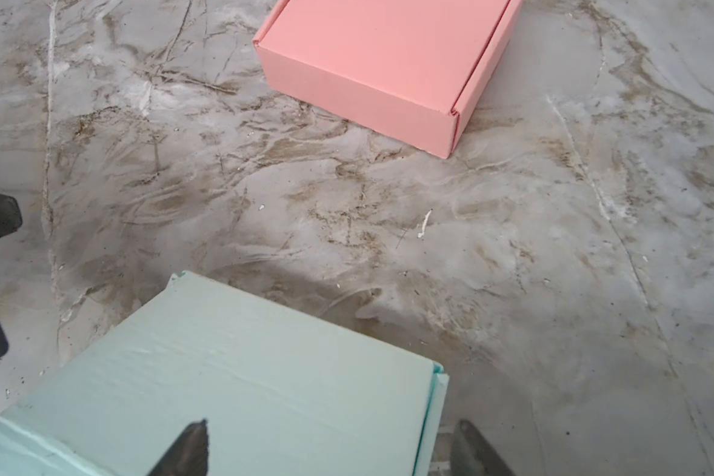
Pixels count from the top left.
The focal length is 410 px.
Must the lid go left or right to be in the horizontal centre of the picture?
right
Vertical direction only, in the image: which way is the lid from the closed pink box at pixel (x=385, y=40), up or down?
down
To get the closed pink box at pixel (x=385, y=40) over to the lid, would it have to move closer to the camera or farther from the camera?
closer
